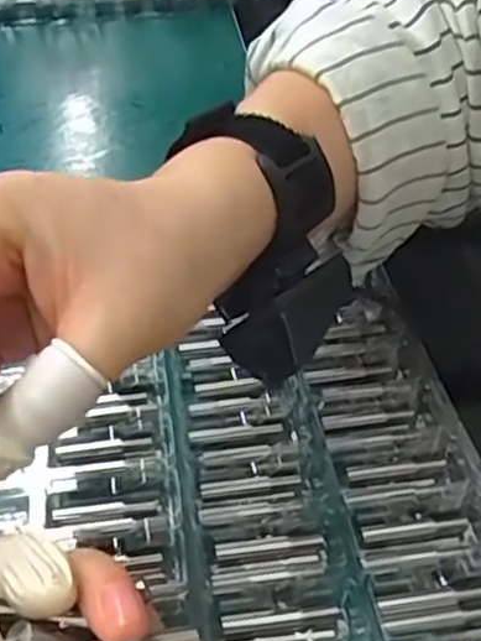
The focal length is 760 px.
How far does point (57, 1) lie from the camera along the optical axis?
800 millimetres

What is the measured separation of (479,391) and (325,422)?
0.630 metres

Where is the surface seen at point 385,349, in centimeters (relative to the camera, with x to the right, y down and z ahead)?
(7.1, 1.4, 38.3)

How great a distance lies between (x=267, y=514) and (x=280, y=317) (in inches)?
3.52

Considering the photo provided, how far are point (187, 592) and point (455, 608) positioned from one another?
9.8cm

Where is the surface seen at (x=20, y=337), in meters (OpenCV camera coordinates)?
(-0.071, 0.005, 0.240)

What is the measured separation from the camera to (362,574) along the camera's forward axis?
29.2 cm

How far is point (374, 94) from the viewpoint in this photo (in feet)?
0.994

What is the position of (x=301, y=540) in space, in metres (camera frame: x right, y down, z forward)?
(0.024, 0.087, 0.306)

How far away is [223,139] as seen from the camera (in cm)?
26.8

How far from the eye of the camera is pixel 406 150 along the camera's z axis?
1.049ft

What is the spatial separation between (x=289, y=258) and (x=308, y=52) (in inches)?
3.28

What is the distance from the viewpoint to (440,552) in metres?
0.301

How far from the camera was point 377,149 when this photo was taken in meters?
0.307

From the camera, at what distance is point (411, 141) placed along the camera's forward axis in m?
0.319

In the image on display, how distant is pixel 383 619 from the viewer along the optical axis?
0.916 feet
